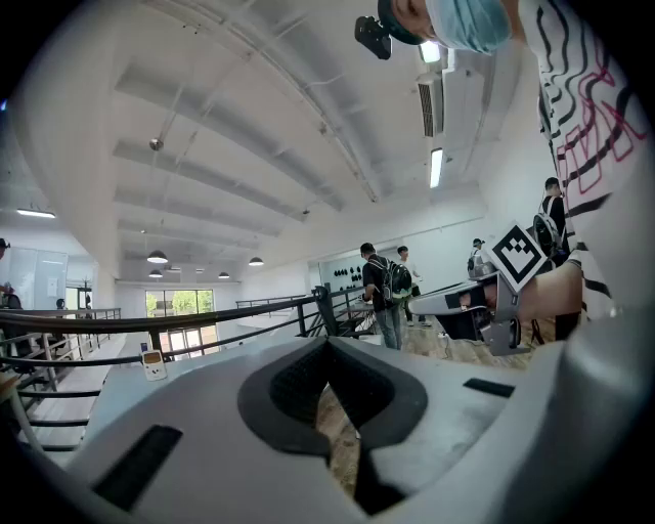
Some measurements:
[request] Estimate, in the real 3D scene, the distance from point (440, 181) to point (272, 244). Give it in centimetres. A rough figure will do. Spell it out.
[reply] six hundred thirty-three centimetres
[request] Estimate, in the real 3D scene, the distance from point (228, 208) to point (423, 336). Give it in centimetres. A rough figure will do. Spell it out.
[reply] five hundred sixty-six centimetres
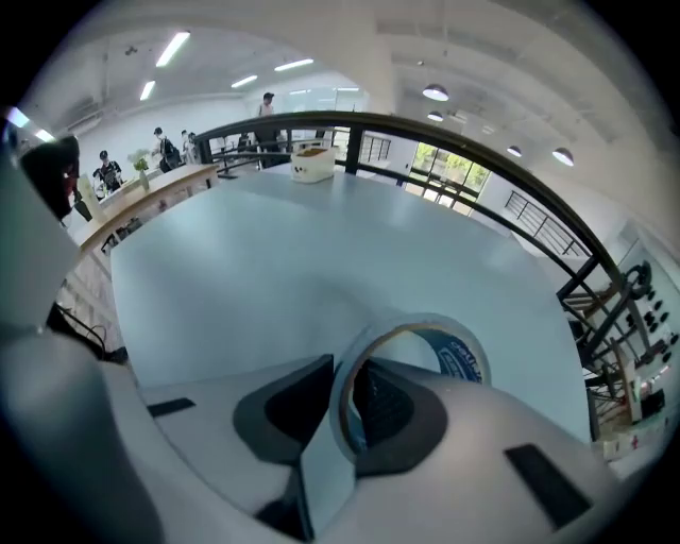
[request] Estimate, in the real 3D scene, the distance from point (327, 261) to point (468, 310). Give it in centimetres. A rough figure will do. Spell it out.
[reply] twenty-four centimetres
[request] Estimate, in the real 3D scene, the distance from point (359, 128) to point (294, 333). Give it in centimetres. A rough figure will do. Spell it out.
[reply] seventy-seven centimetres
